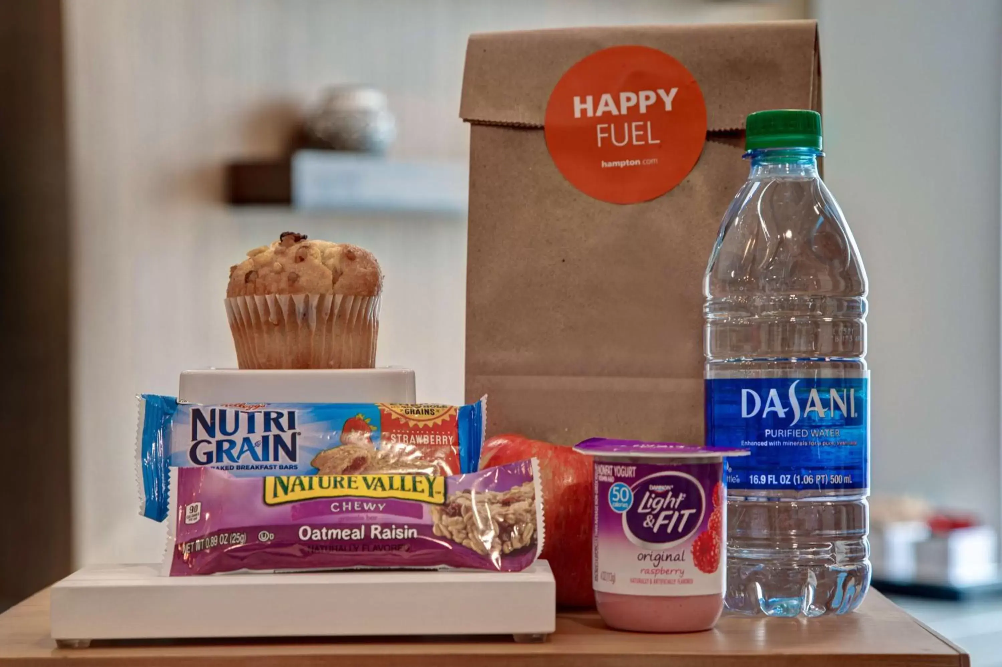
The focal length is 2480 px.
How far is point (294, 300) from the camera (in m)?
1.14
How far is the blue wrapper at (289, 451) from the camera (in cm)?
100.5
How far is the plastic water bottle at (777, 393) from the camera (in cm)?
107.0
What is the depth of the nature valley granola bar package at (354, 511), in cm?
95.9
